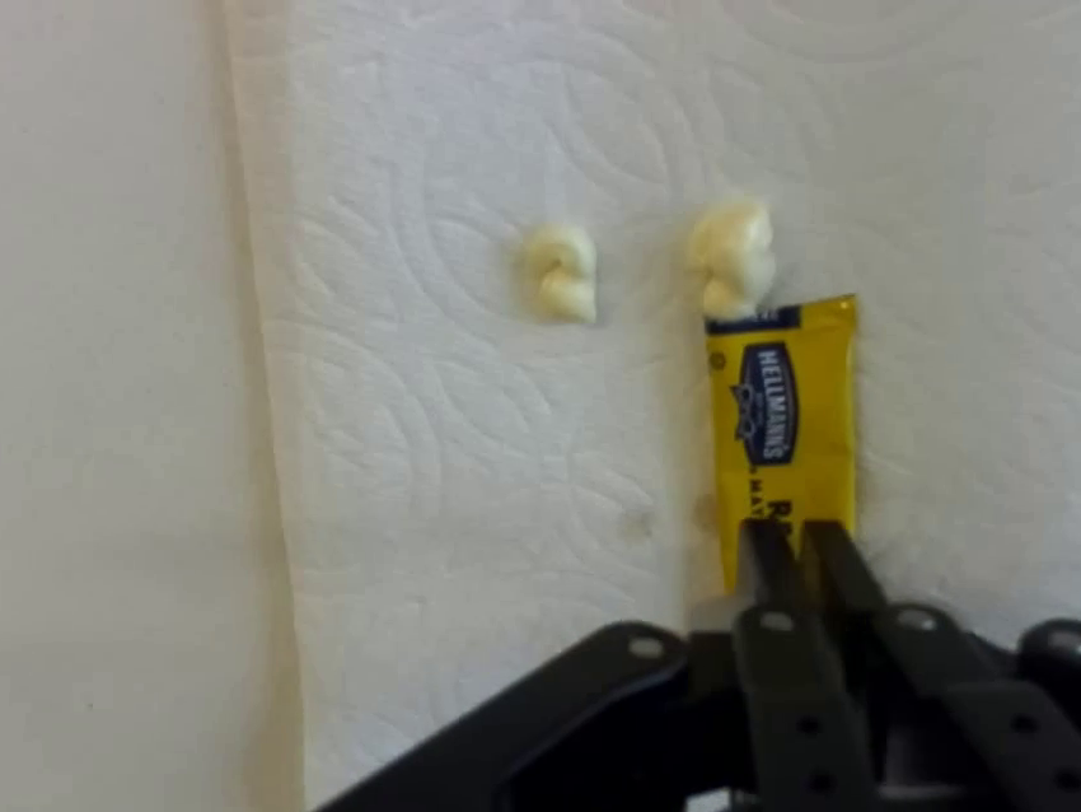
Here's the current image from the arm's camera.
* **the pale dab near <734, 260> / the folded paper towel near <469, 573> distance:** 3 inches.
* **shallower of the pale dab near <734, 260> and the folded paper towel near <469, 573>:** The pale dab.
